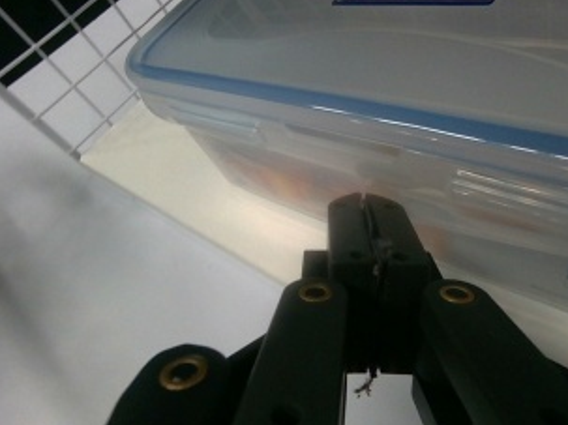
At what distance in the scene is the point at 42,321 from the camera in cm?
20.7

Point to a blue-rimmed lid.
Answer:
(450,107)

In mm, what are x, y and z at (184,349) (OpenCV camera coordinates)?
(-15, 21, 66)

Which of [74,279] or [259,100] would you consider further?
[74,279]

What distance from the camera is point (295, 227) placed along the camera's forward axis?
0.163 metres

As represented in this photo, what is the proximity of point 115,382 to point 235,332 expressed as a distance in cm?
5.4

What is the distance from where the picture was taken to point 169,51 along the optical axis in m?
0.142

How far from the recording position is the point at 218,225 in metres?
0.180

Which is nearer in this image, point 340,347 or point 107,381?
point 340,347

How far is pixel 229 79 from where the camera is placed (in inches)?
4.80

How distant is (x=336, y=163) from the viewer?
0.318 feet

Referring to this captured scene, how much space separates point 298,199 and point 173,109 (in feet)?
0.175

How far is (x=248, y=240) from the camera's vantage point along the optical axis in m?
0.168

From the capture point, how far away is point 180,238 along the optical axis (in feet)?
0.669

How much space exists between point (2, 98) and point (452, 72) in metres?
0.233

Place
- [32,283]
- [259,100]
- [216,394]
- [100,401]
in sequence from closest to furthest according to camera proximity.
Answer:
[216,394] → [259,100] → [100,401] → [32,283]

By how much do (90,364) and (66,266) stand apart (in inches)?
2.57

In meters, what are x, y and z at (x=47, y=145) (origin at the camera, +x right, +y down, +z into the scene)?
(-0.172, -0.050, 0.314)
